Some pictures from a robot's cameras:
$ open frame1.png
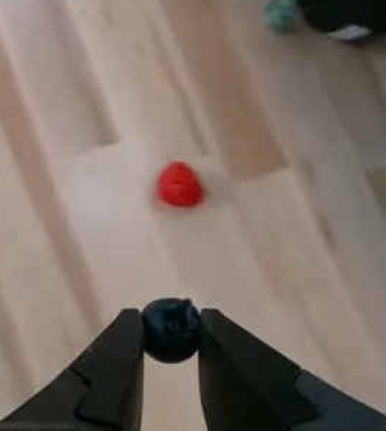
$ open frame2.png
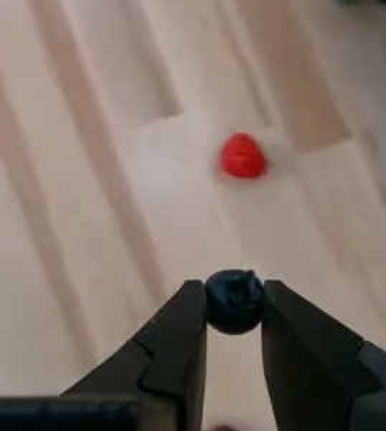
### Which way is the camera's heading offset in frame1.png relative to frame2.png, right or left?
Right

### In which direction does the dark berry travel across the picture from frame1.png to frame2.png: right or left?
Right

